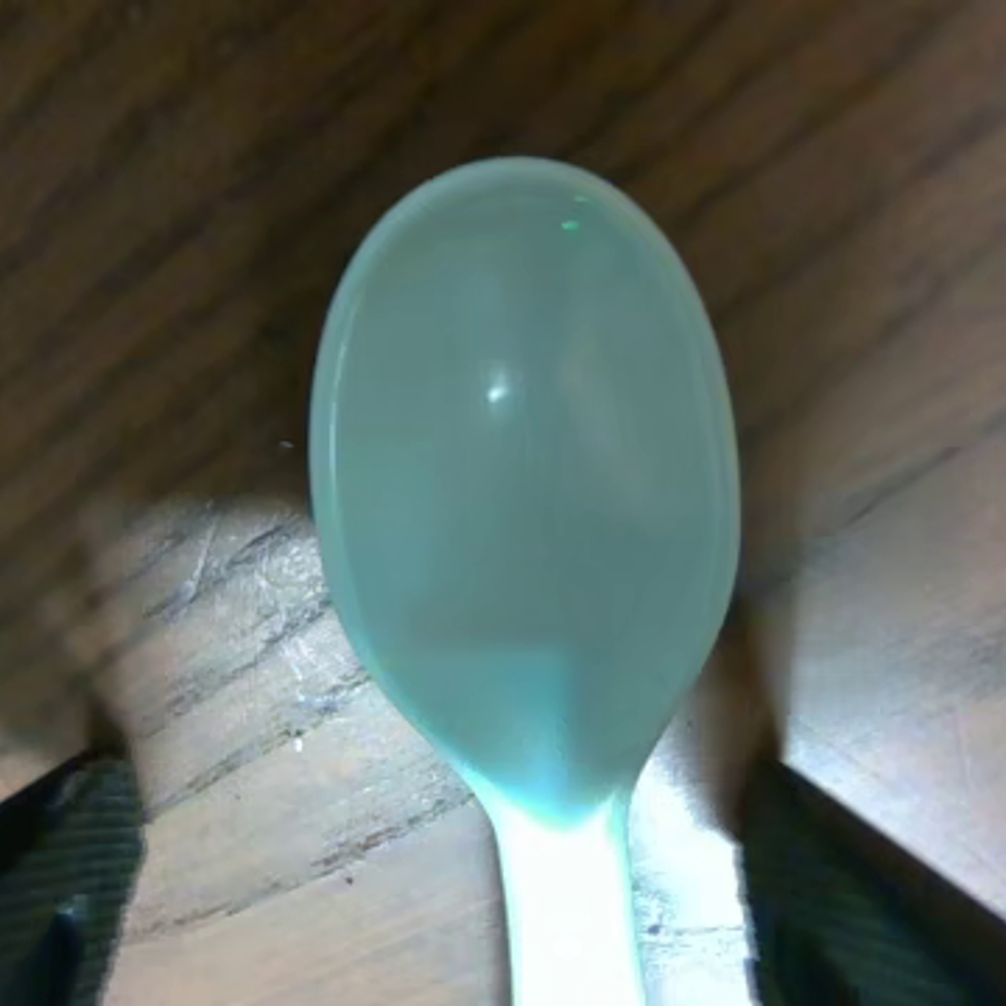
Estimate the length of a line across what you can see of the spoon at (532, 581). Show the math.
Actual size ≈ 3.4 cm
Opposite edges: (328, 581), (733, 581)
Size in pixels = 733 − 328 = 405 px
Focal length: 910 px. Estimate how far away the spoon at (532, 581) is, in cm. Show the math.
Depth = focal length × actual size ÷ size in pixels = 910 × 3.4 ÷ 405 = 7.6 cm
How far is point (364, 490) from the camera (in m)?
0.072
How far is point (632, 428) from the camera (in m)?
0.071
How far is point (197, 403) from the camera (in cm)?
7.6
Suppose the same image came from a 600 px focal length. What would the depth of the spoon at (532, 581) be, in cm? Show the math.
Depth = focal length × actual size ÷ size in pixels = 600 × 3.4 ÷ 405 = 5.0 cm
